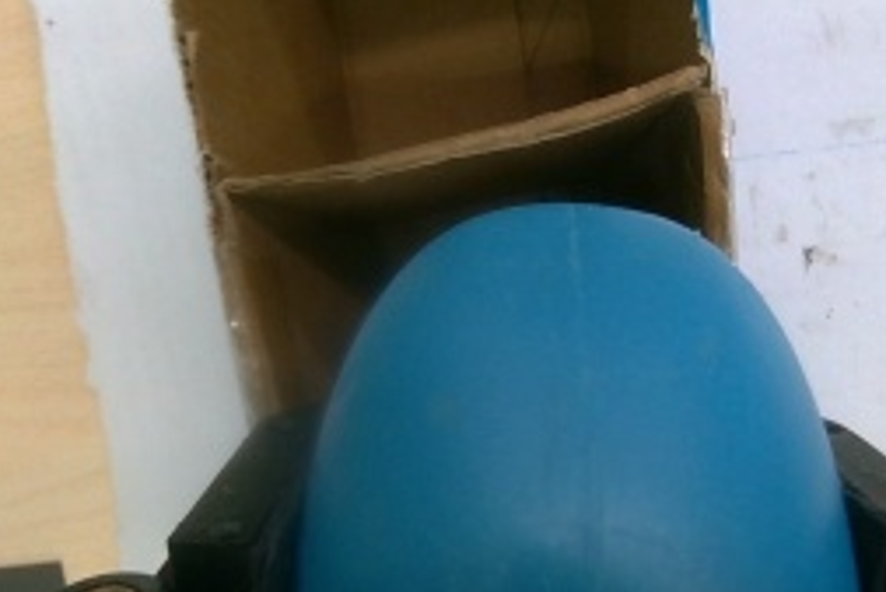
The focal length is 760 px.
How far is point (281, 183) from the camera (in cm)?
15.0
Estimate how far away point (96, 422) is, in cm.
35.6
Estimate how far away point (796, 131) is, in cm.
29.4
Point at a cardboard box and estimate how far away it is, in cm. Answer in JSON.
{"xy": [411, 106], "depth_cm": 30.0}
